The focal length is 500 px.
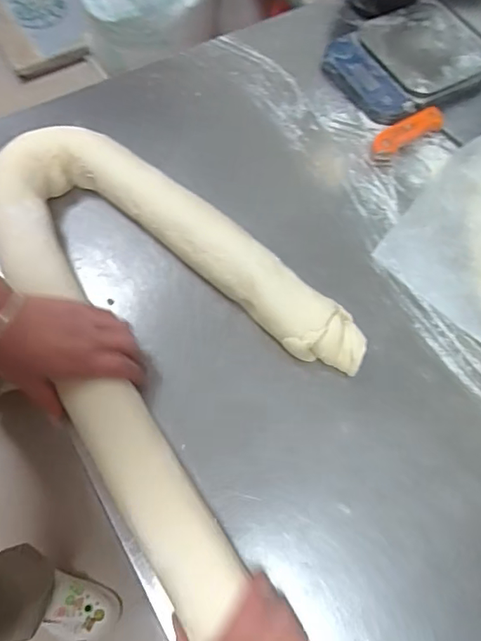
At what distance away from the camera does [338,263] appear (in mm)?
558

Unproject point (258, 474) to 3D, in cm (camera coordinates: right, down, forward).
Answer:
(1.7, 14.4, 47.1)

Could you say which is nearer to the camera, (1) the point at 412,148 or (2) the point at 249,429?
(2) the point at 249,429

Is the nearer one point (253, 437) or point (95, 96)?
point (253, 437)

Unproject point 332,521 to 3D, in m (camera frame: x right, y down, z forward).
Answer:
(0.084, 0.182, 0.454)

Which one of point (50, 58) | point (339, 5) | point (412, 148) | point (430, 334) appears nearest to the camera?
point (430, 334)

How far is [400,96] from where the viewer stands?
641 millimetres

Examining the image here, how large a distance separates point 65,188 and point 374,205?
36.3 cm

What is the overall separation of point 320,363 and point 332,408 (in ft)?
0.15

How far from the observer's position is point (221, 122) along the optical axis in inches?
25.20

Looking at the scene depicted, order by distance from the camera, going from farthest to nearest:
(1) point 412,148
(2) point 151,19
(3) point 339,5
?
(2) point 151,19
(3) point 339,5
(1) point 412,148

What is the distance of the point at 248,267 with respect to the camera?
1.601 feet

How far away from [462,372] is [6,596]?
0.60 metres

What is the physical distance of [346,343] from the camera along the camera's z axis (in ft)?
1.59

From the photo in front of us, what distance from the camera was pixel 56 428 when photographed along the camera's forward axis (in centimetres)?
117.8

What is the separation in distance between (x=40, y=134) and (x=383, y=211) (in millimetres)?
397

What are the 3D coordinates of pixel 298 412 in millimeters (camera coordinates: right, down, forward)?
(58, 91, 498)

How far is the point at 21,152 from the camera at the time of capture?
1.720 ft

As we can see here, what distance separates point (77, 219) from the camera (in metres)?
0.56

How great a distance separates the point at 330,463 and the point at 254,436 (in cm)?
7.7

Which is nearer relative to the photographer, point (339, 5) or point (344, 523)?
point (344, 523)

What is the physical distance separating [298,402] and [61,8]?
1.80 meters

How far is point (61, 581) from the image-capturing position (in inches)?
39.41
